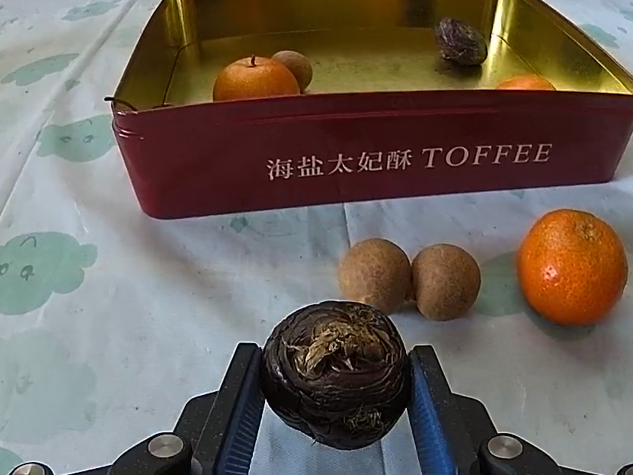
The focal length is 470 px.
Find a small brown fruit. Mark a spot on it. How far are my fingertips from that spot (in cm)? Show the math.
Where the fingertips would meet: at (333, 356), depth: about 13.1 cm
Small brown fruit: at (375, 271), depth: about 14.5 cm
Forward = object depth - fingertip depth = 14.5 - 13.1 = 1.4 cm
Right of the fingertips: about 1.3 cm
Down from the fingertips: about -2.3 cm
Total distance = sqrt(forward^2 + right^2 + down^2) = sqrt(1.4^2 + 1.3^2 + (-2.3)^2) = 3.0 cm
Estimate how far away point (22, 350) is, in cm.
14.3
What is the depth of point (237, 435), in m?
0.09
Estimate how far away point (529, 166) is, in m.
0.19
